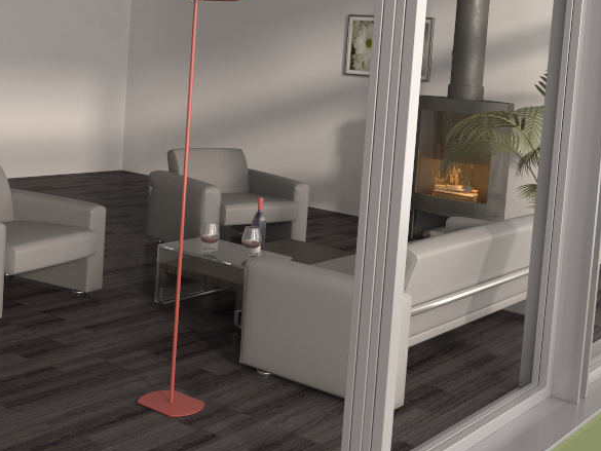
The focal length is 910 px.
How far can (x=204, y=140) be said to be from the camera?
993 centimetres

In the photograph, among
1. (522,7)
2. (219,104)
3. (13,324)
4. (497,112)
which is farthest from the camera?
(219,104)

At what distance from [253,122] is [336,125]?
1.07 metres

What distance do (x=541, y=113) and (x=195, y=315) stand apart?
317 centimetres

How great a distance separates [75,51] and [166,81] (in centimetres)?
105

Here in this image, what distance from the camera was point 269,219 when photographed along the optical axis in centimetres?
667

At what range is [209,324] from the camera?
5069 millimetres

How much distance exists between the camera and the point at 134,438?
11.8 feet

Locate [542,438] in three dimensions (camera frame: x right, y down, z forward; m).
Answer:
(0.98, 0.86, 3.81)

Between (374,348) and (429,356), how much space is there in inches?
76.4

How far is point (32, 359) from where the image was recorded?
4.34 meters

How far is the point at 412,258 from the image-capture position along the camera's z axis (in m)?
3.92

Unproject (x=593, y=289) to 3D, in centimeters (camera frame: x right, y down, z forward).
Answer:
(134, 29, 420)

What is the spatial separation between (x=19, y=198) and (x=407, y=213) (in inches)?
134

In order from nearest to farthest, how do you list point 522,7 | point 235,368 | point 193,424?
point 193,424
point 235,368
point 522,7

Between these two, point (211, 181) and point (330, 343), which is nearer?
point (330, 343)

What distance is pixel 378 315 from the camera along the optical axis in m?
2.89

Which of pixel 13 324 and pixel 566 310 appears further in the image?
pixel 13 324

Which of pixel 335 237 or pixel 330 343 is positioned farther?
pixel 335 237

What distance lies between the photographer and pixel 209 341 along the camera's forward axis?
15.7 ft

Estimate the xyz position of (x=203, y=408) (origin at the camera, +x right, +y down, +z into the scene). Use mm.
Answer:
(-403, 757, 3911)

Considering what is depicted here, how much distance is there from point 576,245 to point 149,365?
2046 millimetres

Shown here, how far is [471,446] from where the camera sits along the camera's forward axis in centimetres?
366
